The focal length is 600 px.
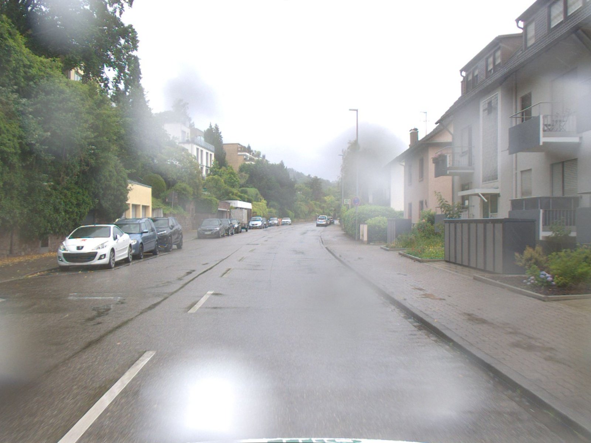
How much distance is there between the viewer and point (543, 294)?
10962mm

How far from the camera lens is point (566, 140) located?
61.7 ft

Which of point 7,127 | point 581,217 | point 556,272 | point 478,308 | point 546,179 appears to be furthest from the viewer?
point 546,179

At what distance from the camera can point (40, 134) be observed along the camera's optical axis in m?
22.3

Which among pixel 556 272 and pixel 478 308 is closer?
pixel 478 308

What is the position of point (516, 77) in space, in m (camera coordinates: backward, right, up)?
(-24.29, 8.93, 5.56)

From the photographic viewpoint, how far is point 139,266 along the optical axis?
19713mm

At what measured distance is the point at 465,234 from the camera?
18218 millimetres

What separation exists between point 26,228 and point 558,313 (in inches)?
816

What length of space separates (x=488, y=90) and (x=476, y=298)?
16746mm

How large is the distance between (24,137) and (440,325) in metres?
18.0

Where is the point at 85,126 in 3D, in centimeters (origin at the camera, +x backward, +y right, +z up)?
(-2428, -861, 371)

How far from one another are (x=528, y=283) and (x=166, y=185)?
154 ft

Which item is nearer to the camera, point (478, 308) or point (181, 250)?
point (478, 308)

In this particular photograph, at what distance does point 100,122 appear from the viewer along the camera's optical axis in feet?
91.3

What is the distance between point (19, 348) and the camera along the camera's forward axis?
740 cm

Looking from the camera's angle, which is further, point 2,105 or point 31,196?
point 31,196

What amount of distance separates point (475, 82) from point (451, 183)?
9.74 m

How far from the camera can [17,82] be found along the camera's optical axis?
23.6 m

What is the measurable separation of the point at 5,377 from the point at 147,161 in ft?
192

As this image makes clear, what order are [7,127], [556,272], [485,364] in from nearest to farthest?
[485,364]
[556,272]
[7,127]

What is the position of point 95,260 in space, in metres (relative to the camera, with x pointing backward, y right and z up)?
(-18.77, -6.35, -1.16)

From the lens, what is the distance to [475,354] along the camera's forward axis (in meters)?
7.00
